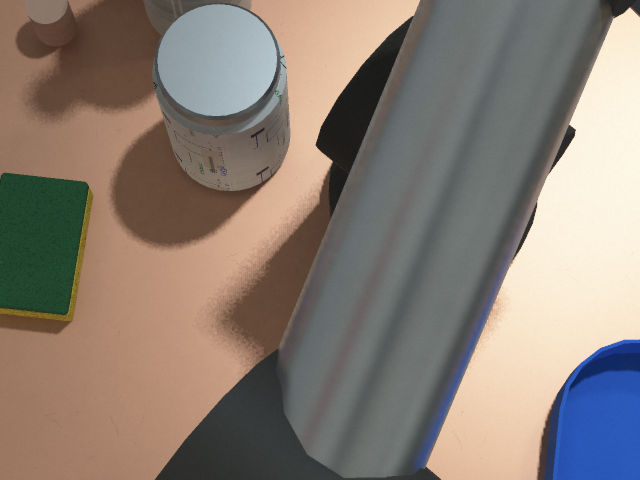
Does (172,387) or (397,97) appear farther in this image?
(172,387)

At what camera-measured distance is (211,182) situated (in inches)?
39.51

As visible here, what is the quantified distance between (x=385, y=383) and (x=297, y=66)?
0.46 m

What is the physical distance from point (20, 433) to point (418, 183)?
0.45m

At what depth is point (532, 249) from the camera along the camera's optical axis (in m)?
1.01

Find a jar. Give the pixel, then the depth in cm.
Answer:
[223,95], 88.9 cm

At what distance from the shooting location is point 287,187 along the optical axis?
3.359 ft

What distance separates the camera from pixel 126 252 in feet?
3.32

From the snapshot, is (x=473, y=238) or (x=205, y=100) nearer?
(x=473, y=238)

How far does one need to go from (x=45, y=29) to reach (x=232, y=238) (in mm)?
192

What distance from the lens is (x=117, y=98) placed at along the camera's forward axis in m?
1.04

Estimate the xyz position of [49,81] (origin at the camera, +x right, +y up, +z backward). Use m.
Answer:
(-0.189, 0.111, -1.044)

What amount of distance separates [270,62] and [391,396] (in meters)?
0.32

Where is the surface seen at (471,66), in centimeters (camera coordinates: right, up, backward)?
(6.3, 7.2, -62.3)

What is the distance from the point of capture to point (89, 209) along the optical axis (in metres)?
1.01

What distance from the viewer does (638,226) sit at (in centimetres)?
101.6

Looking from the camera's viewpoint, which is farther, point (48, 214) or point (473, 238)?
point (48, 214)

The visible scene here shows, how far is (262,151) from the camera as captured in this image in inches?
37.78
